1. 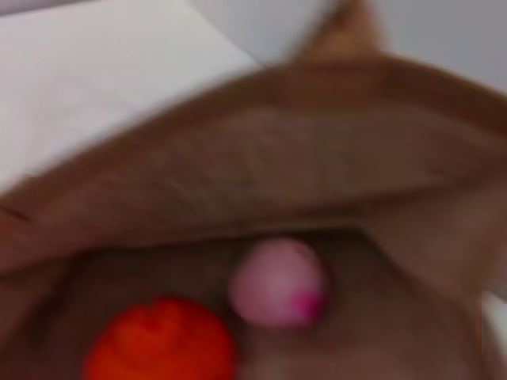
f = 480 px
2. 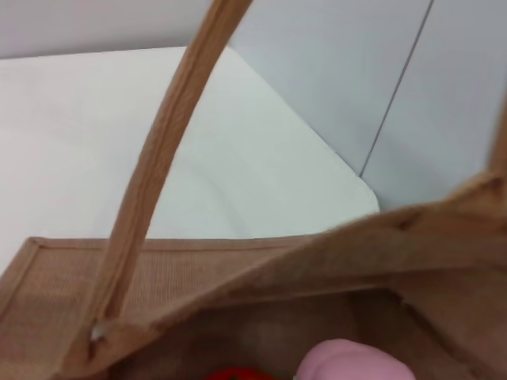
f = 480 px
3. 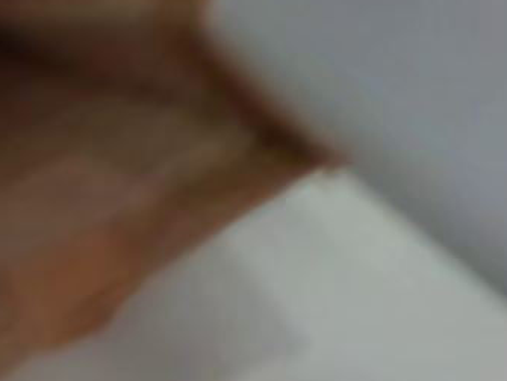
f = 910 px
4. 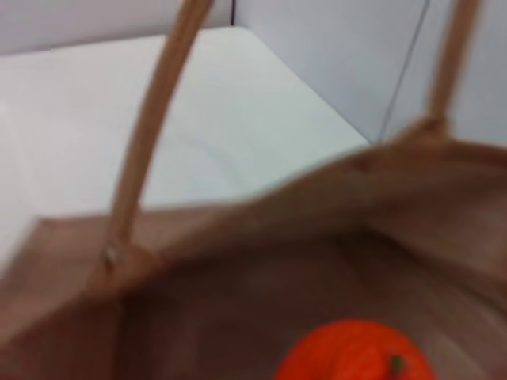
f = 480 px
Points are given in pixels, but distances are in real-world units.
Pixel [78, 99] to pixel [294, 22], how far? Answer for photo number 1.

Close to 23.9 cm.

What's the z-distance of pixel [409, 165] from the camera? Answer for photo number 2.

47.9 cm, roughly.

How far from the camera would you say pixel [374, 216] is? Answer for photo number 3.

44.9 cm.

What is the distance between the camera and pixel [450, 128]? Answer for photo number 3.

The camera is 44.7 cm from pixel [450, 128].

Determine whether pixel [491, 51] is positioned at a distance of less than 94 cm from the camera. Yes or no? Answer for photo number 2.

Yes

